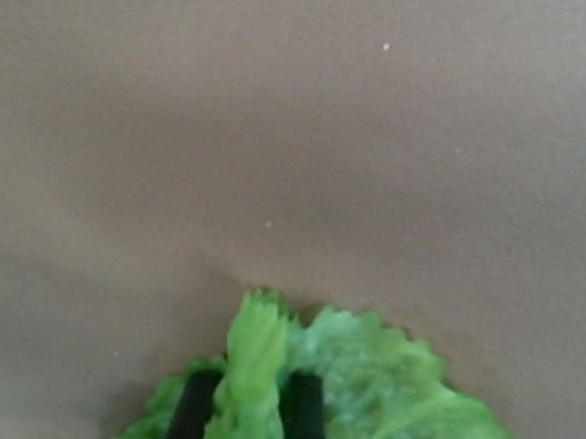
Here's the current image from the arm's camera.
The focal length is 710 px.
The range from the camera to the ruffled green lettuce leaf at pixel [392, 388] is 0.152 m.
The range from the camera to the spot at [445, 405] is 0.154 m.
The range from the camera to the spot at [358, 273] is 0.151 m.
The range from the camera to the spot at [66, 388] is 0.162 m.
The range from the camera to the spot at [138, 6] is 0.130 m.
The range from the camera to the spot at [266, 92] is 0.136 m.
